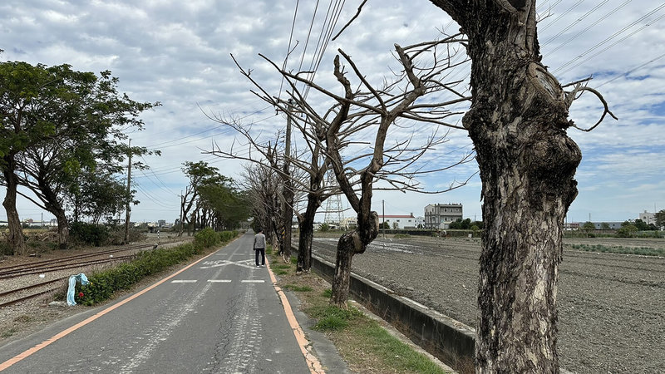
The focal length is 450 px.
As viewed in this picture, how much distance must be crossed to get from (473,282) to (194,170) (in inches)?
1637

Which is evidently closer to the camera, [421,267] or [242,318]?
[242,318]

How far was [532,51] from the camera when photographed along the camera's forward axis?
10.3 ft

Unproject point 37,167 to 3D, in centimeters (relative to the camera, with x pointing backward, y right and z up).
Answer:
(-2778, -1818, 121)

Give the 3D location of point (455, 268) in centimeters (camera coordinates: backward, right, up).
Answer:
(-2241, 610, -403)

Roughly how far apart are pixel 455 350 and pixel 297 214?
1033 cm

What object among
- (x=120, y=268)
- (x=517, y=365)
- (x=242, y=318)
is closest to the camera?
(x=517, y=365)

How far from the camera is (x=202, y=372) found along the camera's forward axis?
530 centimetres

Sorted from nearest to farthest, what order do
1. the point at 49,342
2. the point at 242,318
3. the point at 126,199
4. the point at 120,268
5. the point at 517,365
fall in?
the point at 517,365, the point at 49,342, the point at 242,318, the point at 120,268, the point at 126,199

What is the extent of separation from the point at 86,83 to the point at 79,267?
450 inches

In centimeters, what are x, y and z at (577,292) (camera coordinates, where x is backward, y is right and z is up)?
(-1441, 783, -336)

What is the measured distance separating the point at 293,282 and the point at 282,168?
23.9 ft

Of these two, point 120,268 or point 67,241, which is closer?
point 120,268

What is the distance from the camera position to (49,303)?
959 centimetres

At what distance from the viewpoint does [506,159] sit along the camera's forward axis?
117 inches

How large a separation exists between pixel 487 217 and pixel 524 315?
680 mm

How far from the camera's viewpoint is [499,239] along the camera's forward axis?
2.99 m

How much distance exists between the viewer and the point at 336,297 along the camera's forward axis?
904 cm

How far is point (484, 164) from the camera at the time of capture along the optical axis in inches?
126

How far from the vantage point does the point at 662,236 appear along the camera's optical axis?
6525cm

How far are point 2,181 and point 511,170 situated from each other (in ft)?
106

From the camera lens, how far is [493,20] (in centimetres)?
321

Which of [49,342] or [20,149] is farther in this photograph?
[20,149]
